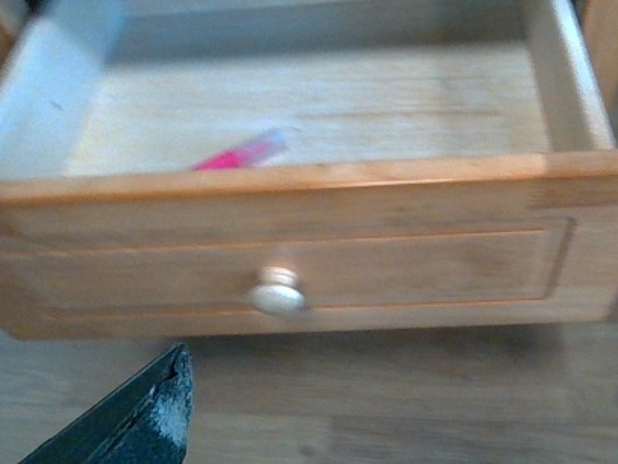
Query: Which is closer to the hand's fingertips, the pink marker at pixel (240, 150) or the open drawer at pixel (393, 270)?
Result: open drawer
Query: How far must you still advance to be level with the round pale knob at pixel (277, 291) (cm)? Leave out the unit.
Result: 16.4
Query: In which lateral direction, left or right, does the round pale knob at pixel (277, 291) sit relative to the gripper?
Result: left
